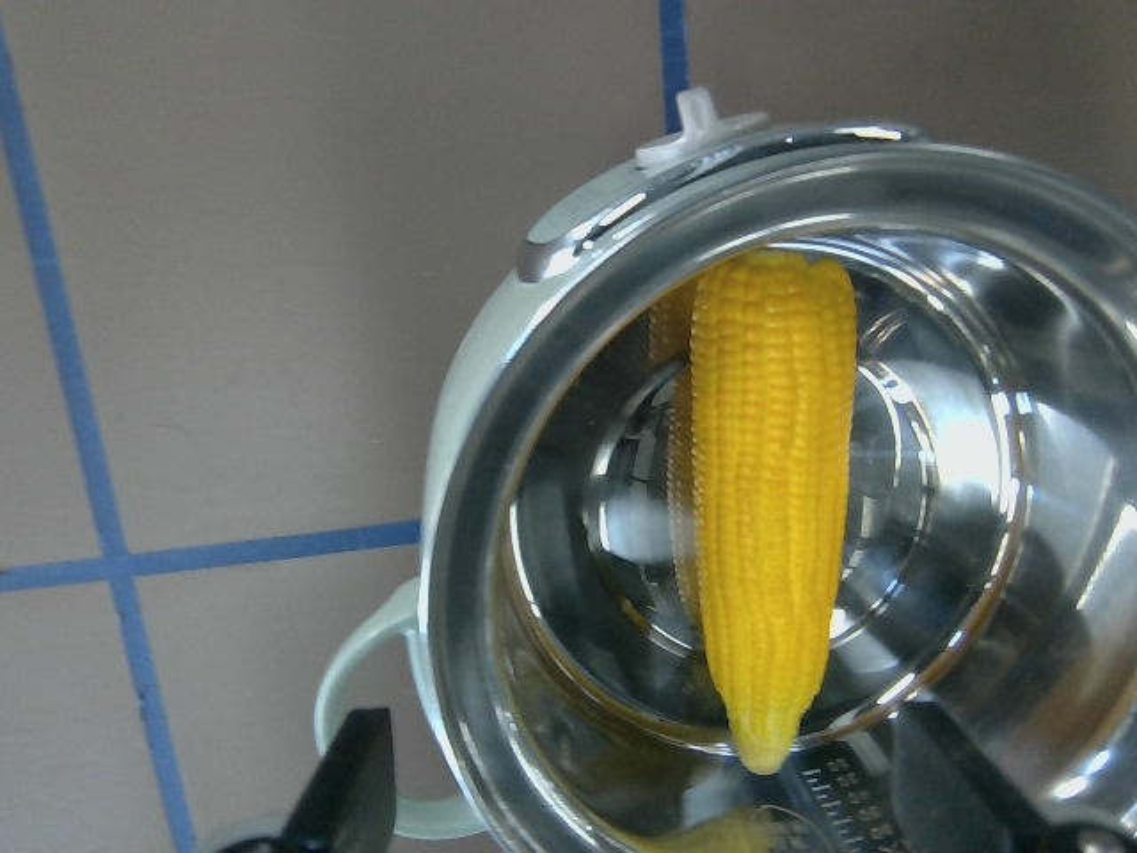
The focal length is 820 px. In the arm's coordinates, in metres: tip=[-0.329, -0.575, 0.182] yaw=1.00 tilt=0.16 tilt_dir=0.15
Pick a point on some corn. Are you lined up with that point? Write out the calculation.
Corn: pixel (775, 315)
Going straight down, the gripper lands at: (567, 508)
Gap right in the picture ≈ 0.056 m
Gap up in the picture ≈ 0.070 m
Picture right, in the arm's axes = (cos(yaw), sin(yaw)) = (cos(1.00), sin(1.00)) = (0.540, 0.841)
Picture up, in the arm's axes = (-sin(yaw), cos(yaw)) = (-0.841, 0.540)
Move = gap right × picture right + gap up × picture up = 0.056 × (0.540, 0.841) + 0.070 × (-0.841, 0.540) = (-0.029, 0.085) m
Target = tip + move = (-0.329, -0.575) + (-0.029, 0.085) = (-0.358, -0.490) m
Length of the move = √((-0.029)² + 0.085²) = 0.090 m
Lined up (within 0.02 m)? 0.090 ≥ 0.02, so no
